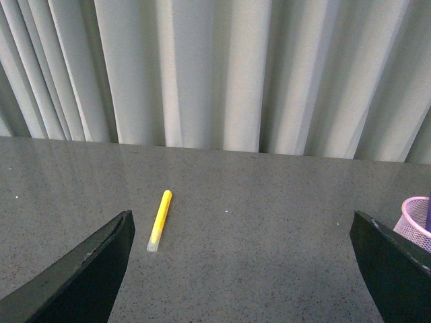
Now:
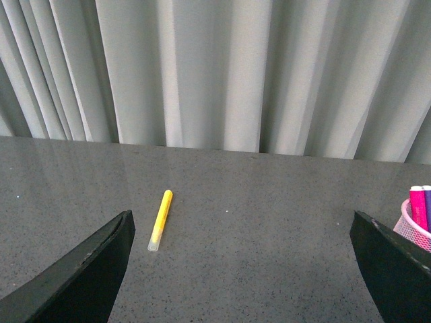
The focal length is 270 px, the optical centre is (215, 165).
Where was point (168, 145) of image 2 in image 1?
[168, 145]
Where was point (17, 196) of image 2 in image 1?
[16, 197]
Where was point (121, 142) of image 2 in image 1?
[120, 142]
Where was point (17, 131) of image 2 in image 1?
[17, 131]
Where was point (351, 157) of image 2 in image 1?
[351, 157]
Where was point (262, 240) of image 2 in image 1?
[261, 240]
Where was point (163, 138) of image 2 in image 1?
[163, 139]
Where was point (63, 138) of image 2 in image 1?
[62, 138]
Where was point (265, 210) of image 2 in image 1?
[265, 210]
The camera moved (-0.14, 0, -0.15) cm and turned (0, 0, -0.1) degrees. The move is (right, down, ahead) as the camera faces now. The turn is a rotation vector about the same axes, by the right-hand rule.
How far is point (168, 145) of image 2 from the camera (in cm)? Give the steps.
In image 1: (168, 145)
Lens distortion: small
Without the rotation = (168, 145) rotated by (0, 0, 0.1) degrees = (168, 145)
Parallax in x = 168 - 168 = 0 px, too small to triangulate
Depth by eye: about 70.0 cm
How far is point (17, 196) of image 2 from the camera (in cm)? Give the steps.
In image 1: (16, 197)
Lens distortion: small
Without the rotation = (16, 197) rotated by (0, 0, 0.1) degrees = (16, 197)
Parallax in x = 16 - 17 = -1 px, too small to triangulate
Depth by eye: about 49.8 cm
